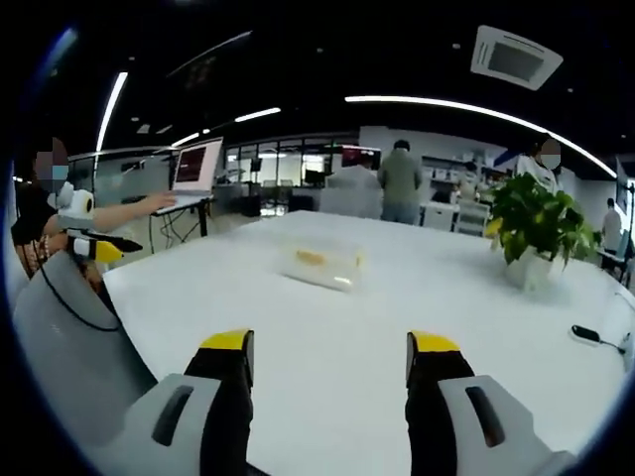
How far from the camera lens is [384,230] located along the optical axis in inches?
37.01

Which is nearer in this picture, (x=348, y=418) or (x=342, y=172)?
(x=348, y=418)

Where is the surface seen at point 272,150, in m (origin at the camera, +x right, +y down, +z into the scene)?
(-1.605, -2.707, 5.666)

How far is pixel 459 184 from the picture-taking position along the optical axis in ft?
12.137

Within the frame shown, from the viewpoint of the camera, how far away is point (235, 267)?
0.490 meters

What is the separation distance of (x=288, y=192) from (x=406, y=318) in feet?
17.105

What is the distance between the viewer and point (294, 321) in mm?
312

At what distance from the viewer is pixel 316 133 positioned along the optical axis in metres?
5.572

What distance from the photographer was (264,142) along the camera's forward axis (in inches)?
222.71

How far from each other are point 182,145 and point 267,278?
22.512ft

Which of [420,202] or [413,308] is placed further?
[420,202]

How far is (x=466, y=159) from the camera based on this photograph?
4371mm

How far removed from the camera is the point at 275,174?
222.09 inches

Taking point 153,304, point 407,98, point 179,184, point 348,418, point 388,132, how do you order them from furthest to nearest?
point 388,132, point 407,98, point 179,184, point 153,304, point 348,418

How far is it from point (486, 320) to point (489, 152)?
6159 mm

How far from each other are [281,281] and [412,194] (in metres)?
2.378

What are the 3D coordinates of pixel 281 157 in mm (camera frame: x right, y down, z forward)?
(-1329, -2480, 5725)

